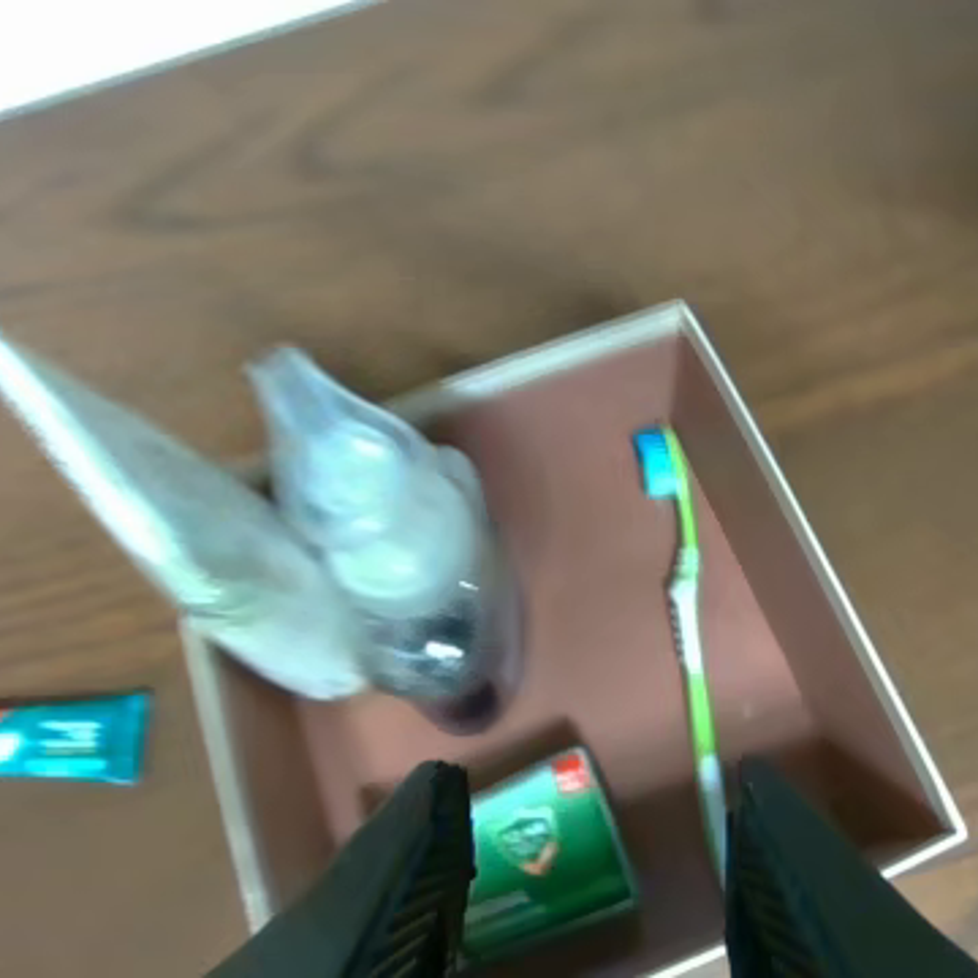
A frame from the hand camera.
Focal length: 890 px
With respect to the green toothbrush @ (x=691, y=653), the flat white tube @ (x=107, y=476) is positioned to the left in the frame.
With the flat white tube @ (x=107, y=476) as the reference, the container @ (x=574, y=517) lies to the right in the picture.
Seen from the camera, the offset of the container @ (x=574, y=517) from the green soap carton @ (x=555, y=843) is 0.006 metres right, 0.108 metres up and 0.078 metres forward.
the depth move for the flat white tube @ (x=107, y=476) to reach the container @ (x=574, y=517), relative to the camera, is farther
toward the green toothbrush @ (x=691, y=653), the camera-relative depth direction for the flat white tube @ (x=107, y=476): farther
In image terms, the vertical direction the flat white tube @ (x=107, y=476) must move to reach the green soap carton @ (x=555, y=843) is down.
Sliding the green toothbrush @ (x=691, y=653) over to the green soap carton @ (x=555, y=843) would move it in the image in this vertical direction: down.
